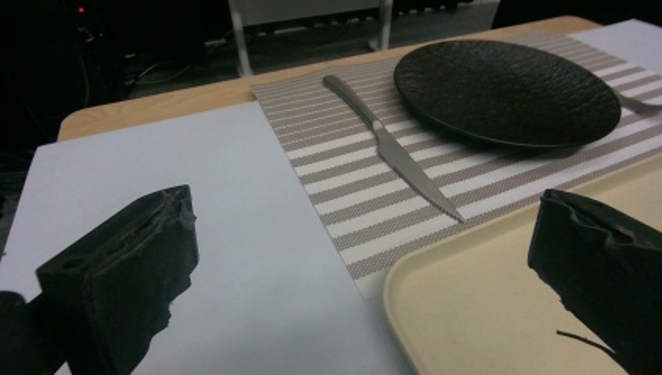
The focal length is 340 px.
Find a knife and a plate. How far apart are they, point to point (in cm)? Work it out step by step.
Knife: at (398, 160), depth ≈ 28.5 cm
Plate: at (506, 89), depth ≈ 35.6 cm
Difference across the image ≈ 15.1 cm
Depth difference = 35.6 − 28.5 = 7.1 cm
Total distance = √(difference across the image² + depth difference²) = √(15.1² + 7.1²) = 16.7 cm
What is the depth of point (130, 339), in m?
0.06
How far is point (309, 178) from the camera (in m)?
0.27
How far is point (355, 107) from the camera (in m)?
0.34
